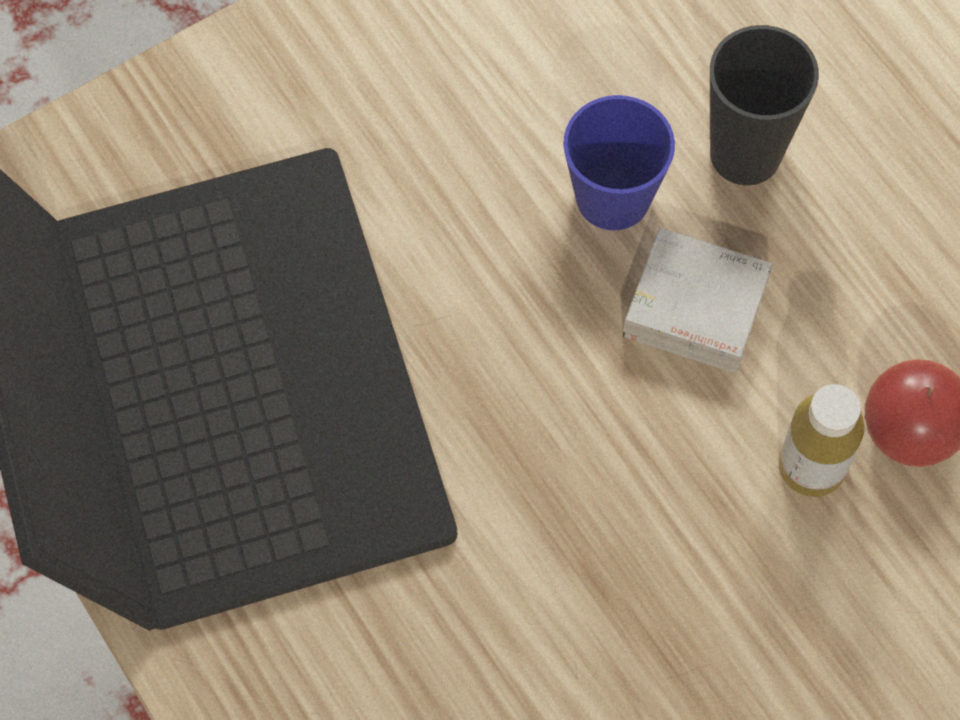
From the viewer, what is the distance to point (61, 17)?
2.352 metres

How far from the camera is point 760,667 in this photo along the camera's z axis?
1.316m

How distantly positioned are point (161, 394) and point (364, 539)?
0.170 m

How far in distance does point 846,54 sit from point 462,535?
456mm

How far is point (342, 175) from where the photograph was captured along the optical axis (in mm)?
1444

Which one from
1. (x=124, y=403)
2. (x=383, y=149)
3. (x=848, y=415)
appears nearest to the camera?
(x=848, y=415)

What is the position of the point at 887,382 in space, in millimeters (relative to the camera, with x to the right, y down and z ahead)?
(262, 14, 1333)

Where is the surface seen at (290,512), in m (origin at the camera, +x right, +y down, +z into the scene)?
(-0.123, 0.099, 1.346)

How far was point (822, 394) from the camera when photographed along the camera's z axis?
1.279m

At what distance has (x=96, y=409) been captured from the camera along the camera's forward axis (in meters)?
1.357

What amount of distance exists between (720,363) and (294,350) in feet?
0.937

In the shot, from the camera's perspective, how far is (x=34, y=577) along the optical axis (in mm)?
2090

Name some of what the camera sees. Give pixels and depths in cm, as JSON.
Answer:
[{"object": "box", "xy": [697, 300], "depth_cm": 138.7}]

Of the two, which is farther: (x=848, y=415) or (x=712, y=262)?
(x=712, y=262)

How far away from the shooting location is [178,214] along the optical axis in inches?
56.41

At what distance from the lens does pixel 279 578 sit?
1.329 meters

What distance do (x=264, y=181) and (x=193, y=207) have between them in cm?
5.2

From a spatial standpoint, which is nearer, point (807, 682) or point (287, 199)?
point (807, 682)
